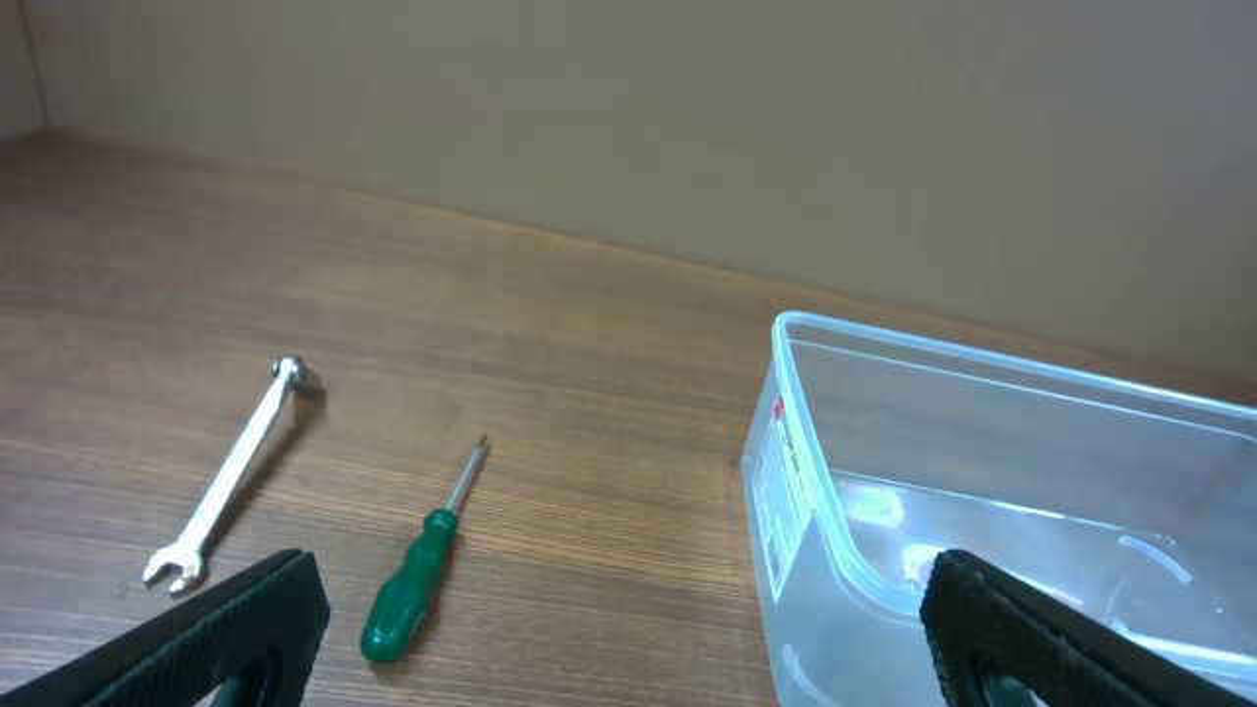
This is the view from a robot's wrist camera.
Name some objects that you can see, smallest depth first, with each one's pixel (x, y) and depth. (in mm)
green screwdriver: [401, 603], 247 mm
silver metal wrench: [289, 374], 331 mm
clear plastic bin: [871, 452], 380 mm

